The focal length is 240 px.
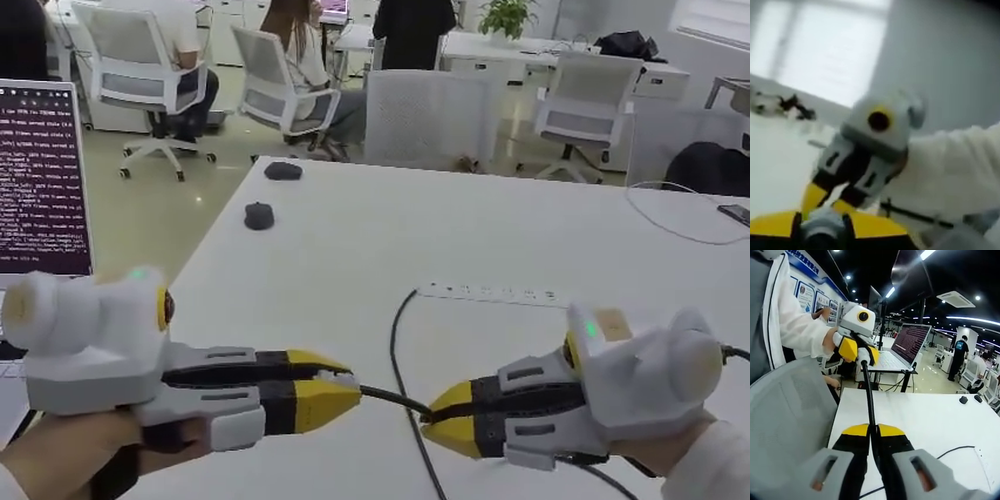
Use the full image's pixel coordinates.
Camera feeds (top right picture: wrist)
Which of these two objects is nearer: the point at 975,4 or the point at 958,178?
the point at 958,178

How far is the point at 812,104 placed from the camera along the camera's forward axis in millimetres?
2592

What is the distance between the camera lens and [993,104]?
8.025 ft

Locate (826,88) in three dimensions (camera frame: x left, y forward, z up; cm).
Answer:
(52.2, 256.2, 40.3)

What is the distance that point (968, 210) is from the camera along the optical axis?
37.9 centimetres

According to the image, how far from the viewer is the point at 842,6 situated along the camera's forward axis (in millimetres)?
2458

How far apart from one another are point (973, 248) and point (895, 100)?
23.4cm

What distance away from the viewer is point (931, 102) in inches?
98.52

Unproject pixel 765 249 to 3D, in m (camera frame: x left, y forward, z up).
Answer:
(0.036, 0.072, -0.046)

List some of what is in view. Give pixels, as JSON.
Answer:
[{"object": "small grey cable gland", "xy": [823, 233]}]

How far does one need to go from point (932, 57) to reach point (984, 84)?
0.661 meters

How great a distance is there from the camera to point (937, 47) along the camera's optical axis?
2443 millimetres

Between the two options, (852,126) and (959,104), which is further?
(959,104)

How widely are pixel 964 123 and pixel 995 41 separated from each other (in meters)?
0.994

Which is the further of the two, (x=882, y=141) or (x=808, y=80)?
(x=808, y=80)

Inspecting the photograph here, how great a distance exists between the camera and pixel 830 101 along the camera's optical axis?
8.460 ft

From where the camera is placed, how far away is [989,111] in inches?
96.87

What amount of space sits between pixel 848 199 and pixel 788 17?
2.800 metres
